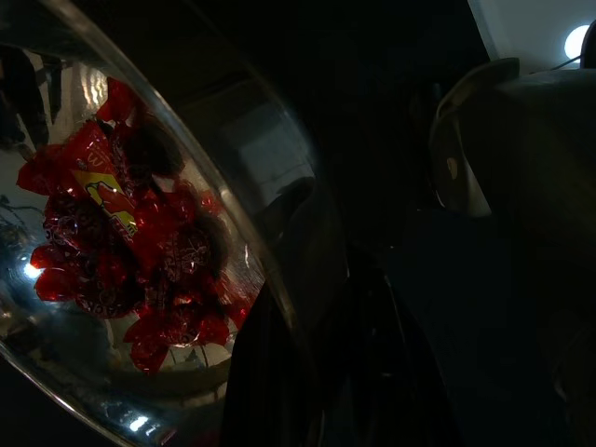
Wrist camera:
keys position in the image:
not in this picture
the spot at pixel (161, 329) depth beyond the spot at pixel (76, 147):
3.0 centimetres
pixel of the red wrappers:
(121, 251)
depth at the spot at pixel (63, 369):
22.3 centimetres
